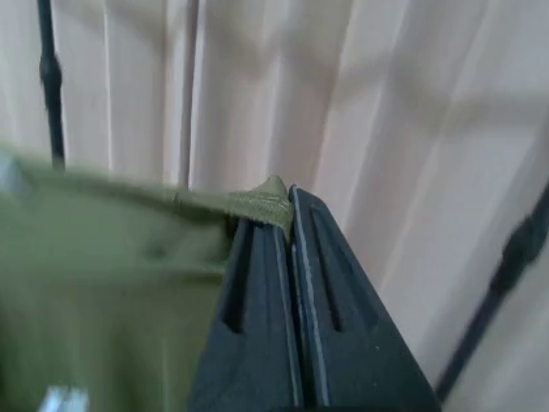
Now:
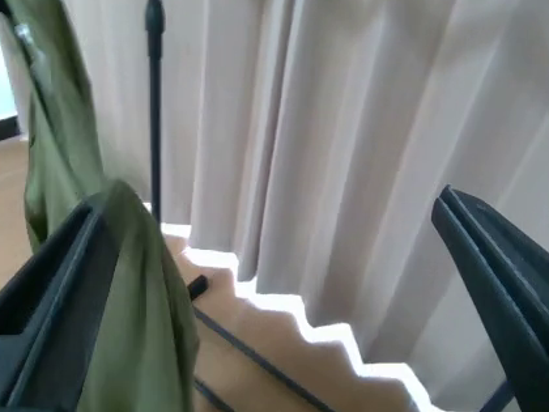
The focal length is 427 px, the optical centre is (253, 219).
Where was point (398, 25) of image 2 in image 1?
[293, 71]
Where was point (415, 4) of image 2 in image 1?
[306, 52]
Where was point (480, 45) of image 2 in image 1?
[368, 88]
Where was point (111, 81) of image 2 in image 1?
[11, 132]
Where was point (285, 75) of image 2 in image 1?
[192, 120]
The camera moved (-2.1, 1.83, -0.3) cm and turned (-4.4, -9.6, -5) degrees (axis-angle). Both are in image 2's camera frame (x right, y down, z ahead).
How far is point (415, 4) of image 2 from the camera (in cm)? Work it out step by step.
Match in image 1: (306, 52)
Lens distortion: small
Corrected for the turn = (306, 52) rotated by (4.4, 9.6, 5) degrees = (401, 14)
Parallax in x = 401 - 415 = -14 px
Pixels from centre = 401 - 253 = 148 px
Depth = (focal length × move right - pixels from centre × move ahead) / parallax = (427 × (-2.1) - 148 × (-0.3)) / (-14) = (-896.7 - (-44.4)) / (-14) = -852.3 / (-14) = 60.9 cm
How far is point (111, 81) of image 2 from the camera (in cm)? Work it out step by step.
Match in image 1: (11, 132)
Lens distortion: small
Corrected for the turn = (11, 132) rotated by (4.4, 9.6, 5) degrees = (104, 88)
Parallax in x = 104 - 111 = -7 px, too small to triangulate
Depth ≈ 106.9 cm
